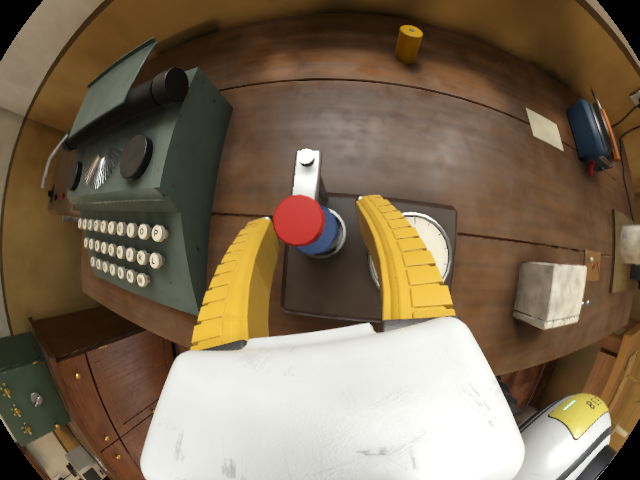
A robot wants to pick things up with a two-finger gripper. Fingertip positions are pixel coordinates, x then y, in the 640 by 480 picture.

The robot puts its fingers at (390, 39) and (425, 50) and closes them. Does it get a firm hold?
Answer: Yes

